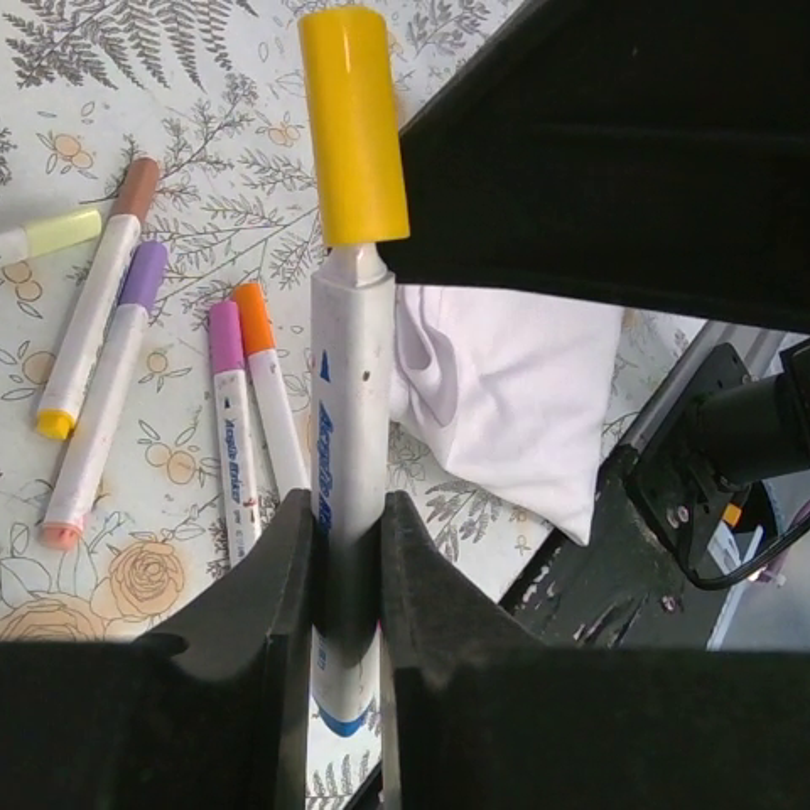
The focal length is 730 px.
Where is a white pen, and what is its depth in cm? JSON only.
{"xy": [86, 454], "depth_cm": 24.4}
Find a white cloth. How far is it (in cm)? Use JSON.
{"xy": [503, 358], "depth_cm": 37.3}
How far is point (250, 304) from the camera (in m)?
0.303
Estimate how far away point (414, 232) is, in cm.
11.0
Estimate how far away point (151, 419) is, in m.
0.272
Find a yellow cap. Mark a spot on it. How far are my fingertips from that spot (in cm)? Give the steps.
Where the fingertips would meet: at (348, 507), depth ≈ 14.9 cm
Yellow cap: at (340, 32), depth ≈ 9.4 cm
Forward = object depth − fingertip depth = 9.4 − 14.9 = -5.5 cm
Right of the fingertips ≈ 0.0 cm
Down from the fingertips ≈ -6.9 cm
Straight-line distance = √(forward² + right² + down²) = √((-5.5)² + 0.0² + (-6.9)²) = 8.8 cm
